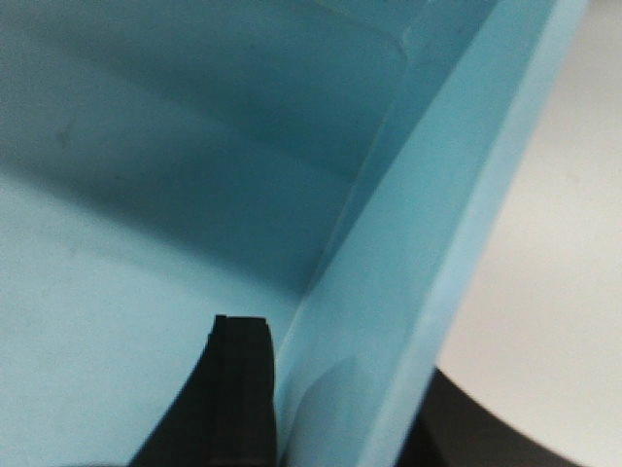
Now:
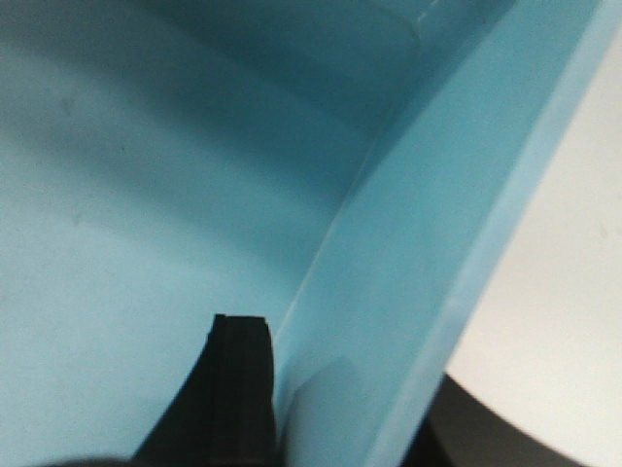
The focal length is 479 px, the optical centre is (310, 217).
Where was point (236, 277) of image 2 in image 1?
[199, 327]
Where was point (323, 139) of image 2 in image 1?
[282, 193]
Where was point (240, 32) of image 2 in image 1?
[204, 100]
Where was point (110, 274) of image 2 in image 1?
[79, 327]
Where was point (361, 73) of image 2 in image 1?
[314, 131]
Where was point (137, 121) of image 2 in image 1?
[110, 182]
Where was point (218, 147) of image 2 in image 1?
[184, 203]
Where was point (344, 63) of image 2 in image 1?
[298, 123]
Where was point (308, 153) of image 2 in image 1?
[269, 206]
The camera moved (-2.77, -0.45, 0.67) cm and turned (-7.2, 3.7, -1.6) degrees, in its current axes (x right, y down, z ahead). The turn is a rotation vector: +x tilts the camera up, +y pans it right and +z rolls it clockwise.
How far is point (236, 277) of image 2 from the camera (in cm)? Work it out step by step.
In image 1: (199, 327)
Lens distortion: small
Without the rotation = (199, 327) rotated by (7.2, -3.7, 1.6) degrees = (166, 263)
Shift in x = 166 - 236 = -70 px
Pixels from centre = 166 - 310 = -144 px
Depth = (focal length × move right - pixels from centre × move ahead) / shift = (479 × (-2.77) - (-144) × 0.67) / (-70) = (-1326.83 - (-96.48)) / (-70) = -1230.35 / (-70) = 17.6 cm
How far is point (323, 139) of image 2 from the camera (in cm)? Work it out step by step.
In image 1: (282, 193)
Lens distortion: small
Without the rotation = (282, 193) rotated by (7.2, -3.7, 1.6) degrees = (252, 130)
Shift in x = 252 - 323 = -71 px
Pixels from centre = 252 - 310 = -58 px
Depth = (focal length × move right - pixels from centre × move ahead) / shift = (479 × (-2.77) - (-58) × 0.67) / (-71) = (-1326.83 - (-38.86)) / (-71) = -1287.97 / (-71) = 18.1 cm
